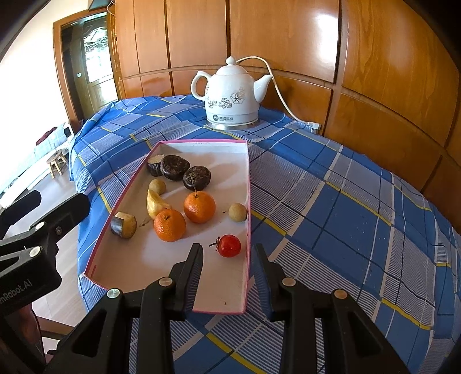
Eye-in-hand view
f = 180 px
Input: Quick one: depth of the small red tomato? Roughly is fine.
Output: 188mm
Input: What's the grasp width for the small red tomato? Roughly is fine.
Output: 29mm
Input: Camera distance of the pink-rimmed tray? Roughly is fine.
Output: 188mm
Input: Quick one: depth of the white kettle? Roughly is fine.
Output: 376mm
